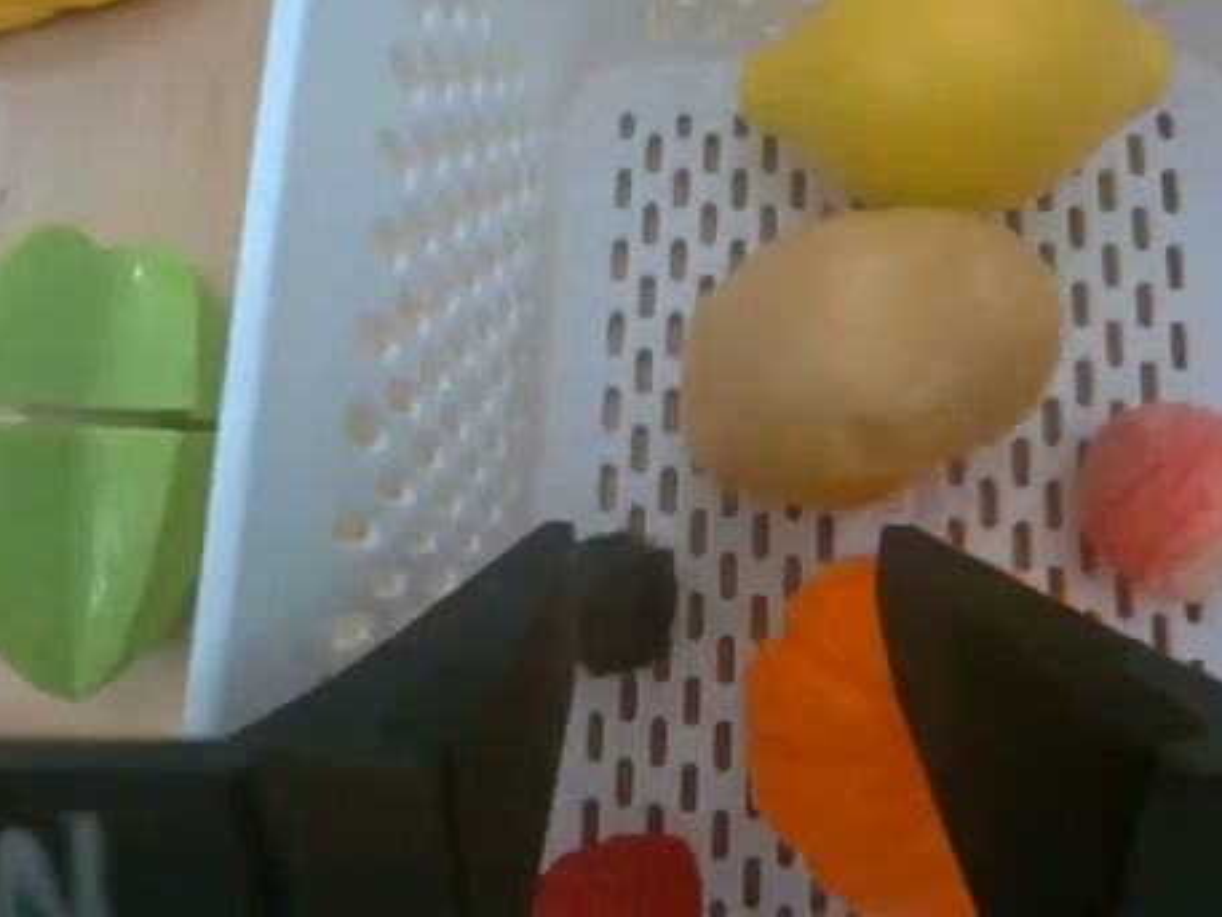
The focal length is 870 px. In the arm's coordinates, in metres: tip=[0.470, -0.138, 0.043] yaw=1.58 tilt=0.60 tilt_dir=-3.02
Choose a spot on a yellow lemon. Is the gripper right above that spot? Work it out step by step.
Yellow lemon: at (950, 76)
Going straight down, the gripper lands at: (706, 597)
Gap right in the picture ~ 0.037 m
Gap up in the picture ~ 0.074 m
Picture right, in the arm's axes = (cos(yaw), sin(yaw)) = (cos(1.58), sin(1.58)) = (-0.009, 1.000)
Picture up, in the arm's axes = (-sin(yaw), cos(yaw)) = (-1.000, -0.009)
Move = gap right * picture right + gap up * picture up = 0.037 * (-0.009, 1.000) + 0.074 * (-1.000, -0.009) = (-0.074, 0.036) m
Goal = tip + move = (0.470, -0.138) + (-0.074, 0.036) = (0.396, -0.102) m
Length of the move = sqrt((-0.074)**2 + 0.036**2) = 0.082 m
Lined up (within 0.02 m)? 0.082 >= 0.02, so no
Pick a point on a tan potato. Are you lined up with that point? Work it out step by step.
Tan potato: at (873, 356)
Going straight down, the gripper lands at: (706, 597)
Gap right in the picture ~ 0.023 m
Gap up in the picture ~ 0.032 m
Picture right, in the arm's axes = (cos(yaw), sin(yaw)) = (cos(1.58), sin(1.58)) = (-0.009, 1.000)
Picture up, in the arm's axes = (-sin(yaw), cos(yaw)) = (-1.000, -0.009)
Move = gap right * picture right + gap up * picture up = 0.023 * (-0.009, 1.000) + 0.032 * (-1.000, -0.009) = (-0.032, 0.023) m
Goal = tip + move = (0.470, -0.138) + (-0.032, 0.023) = (0.438, -0.115) m
Length of the move = sqrt((-0.032)**2 + 0.023**2) = 0.039 m
Lined up (within 0.02 m)? 0.039 >= 0.02, so no
